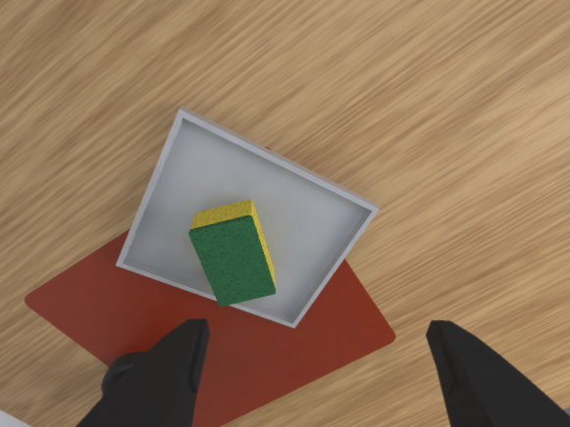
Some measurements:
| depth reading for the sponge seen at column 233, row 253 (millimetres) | 320 |
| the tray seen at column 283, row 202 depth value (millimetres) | 344 |
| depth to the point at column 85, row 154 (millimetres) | 314 |
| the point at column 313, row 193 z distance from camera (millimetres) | 342 |
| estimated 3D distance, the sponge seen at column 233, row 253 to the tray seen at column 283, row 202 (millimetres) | 68 |
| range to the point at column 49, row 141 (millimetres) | 307 |
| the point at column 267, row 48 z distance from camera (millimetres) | 286 |
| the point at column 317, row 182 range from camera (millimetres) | 325 |
